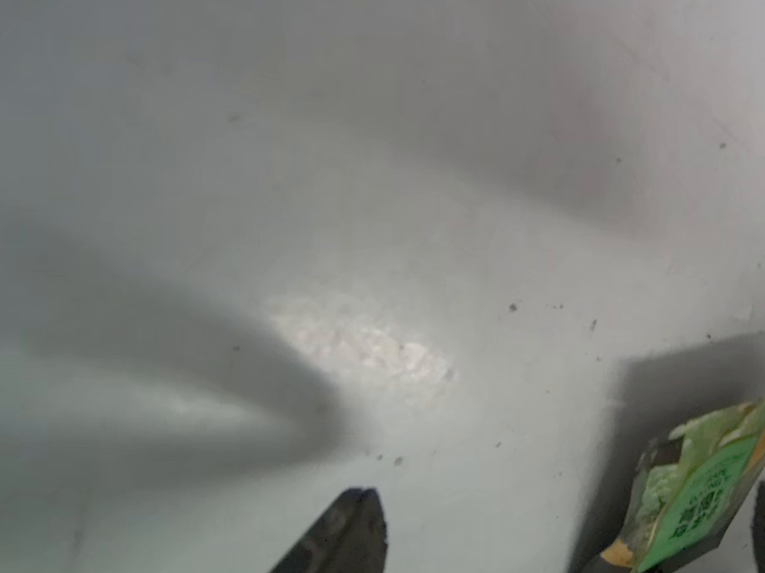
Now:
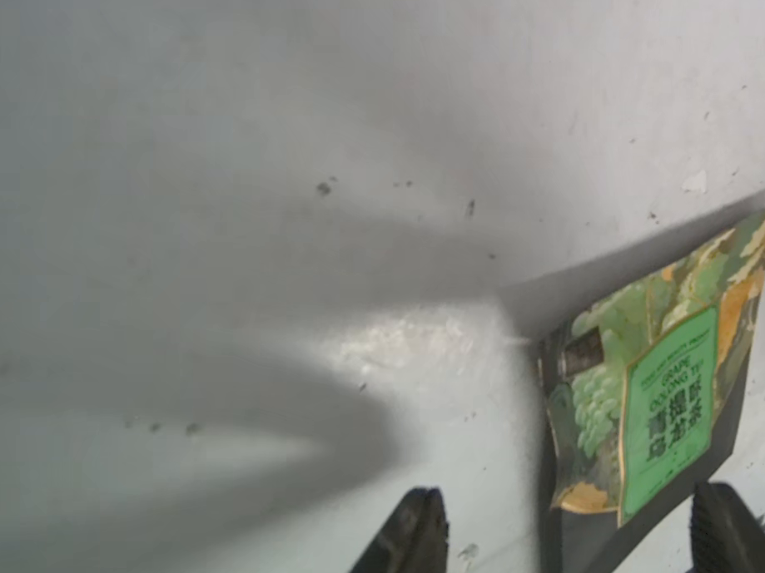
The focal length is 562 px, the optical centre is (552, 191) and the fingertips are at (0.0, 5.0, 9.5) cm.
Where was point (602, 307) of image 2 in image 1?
[693, 423]
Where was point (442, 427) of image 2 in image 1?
[537, 480]
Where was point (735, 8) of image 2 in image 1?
out of view
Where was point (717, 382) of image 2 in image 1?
[733, 490]
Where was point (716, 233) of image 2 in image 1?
[760, 362]
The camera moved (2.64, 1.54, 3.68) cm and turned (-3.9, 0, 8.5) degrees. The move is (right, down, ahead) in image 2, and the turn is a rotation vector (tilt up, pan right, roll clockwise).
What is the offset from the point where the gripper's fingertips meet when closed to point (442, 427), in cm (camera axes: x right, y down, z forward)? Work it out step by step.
Match in image 1: (537, 480)
Lens distortion: small
With the camera's turn undone = (537, 480) rotated by (3.9, 0, -8.5) degrees = (576, 432)
Parallax in x = 576 - 442 = 134 px
Pixels from centre = 576 - 552 = 24 px
Depth = (focal length × move right - pixels from centre × move ahead) / parallax = (562 × 2.64 - 24 × 3.68) / 134 = (1483.68 - 88.32) / 134 = 1395.36 / 134 = 10.4 cm
Right of the camera ≈ -2.1 cm
Down from the camera ≈ 4.1 cm
Offset = (right, down, depth) - fingertips = (-2.1, 4.1, 10.4) - (0.0, 5.0, 9.5) = (-2.1, -0.9, 0.9) cm
Between the fingers? maybe
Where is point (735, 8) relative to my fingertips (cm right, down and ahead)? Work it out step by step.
Match in image 1: out of view, so can't triangulate
Depth ≈ 11.5 cm
Right of the camera ≈ 3.7 cm
Down from the camera ≈ -3.5 cm
Offset = (right, down, depth) - fingertips = (3.7, -3.5, 11.5) - (0.0, 5.0, 9.5) = (3.7, -8.5, 2.0) cm
Between the fingers? no
